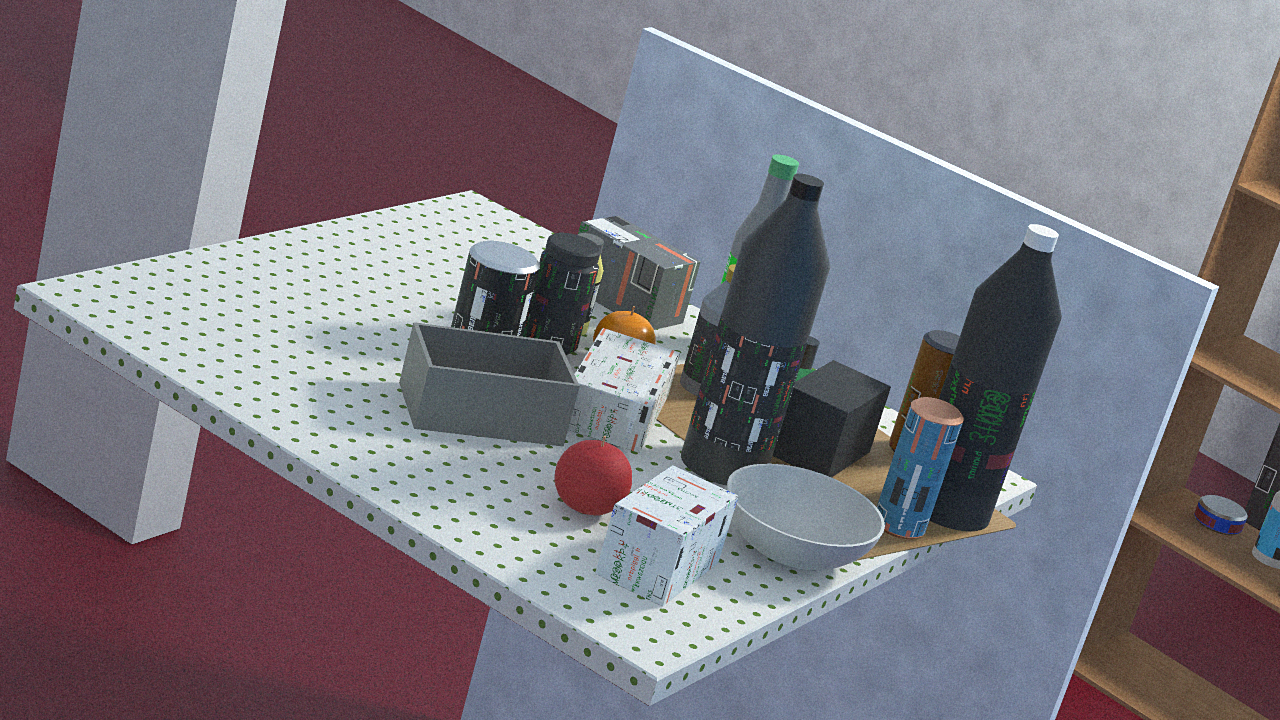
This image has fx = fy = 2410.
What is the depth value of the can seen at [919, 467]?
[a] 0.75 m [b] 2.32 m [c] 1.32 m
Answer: b
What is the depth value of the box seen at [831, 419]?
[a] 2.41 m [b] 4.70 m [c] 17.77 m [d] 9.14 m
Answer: a
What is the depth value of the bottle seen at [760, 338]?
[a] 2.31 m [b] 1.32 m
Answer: a
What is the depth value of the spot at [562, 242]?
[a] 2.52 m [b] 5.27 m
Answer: a
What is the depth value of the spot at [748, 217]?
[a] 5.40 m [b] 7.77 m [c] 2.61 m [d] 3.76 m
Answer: c
